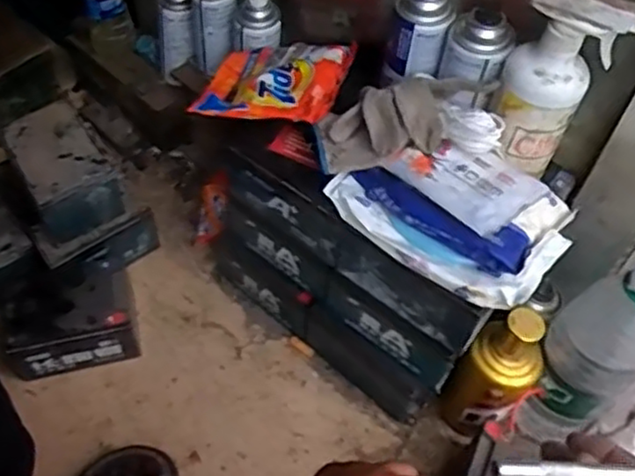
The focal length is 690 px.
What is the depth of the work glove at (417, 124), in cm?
65.5
